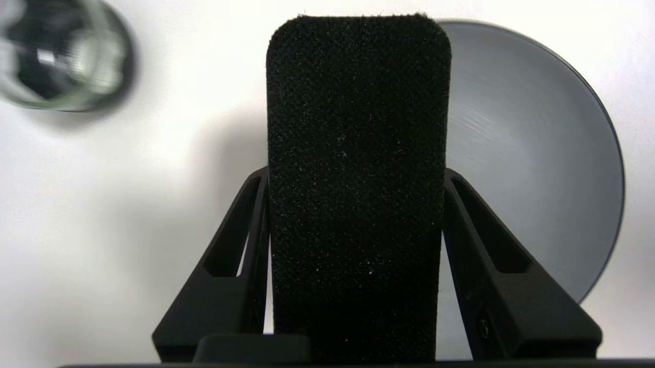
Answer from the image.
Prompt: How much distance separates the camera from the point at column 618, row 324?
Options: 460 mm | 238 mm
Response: 238 mm

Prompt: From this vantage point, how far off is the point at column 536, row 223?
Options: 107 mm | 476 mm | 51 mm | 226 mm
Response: 226 mm

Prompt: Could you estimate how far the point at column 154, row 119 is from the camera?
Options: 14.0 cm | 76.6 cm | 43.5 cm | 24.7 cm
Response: 24.7 cm

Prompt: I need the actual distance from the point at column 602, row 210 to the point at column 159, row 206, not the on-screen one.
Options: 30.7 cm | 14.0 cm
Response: 30.7 cm

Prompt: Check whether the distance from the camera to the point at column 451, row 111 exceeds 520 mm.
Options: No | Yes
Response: No

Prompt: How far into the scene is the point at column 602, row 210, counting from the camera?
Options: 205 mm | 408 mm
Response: 205 mm

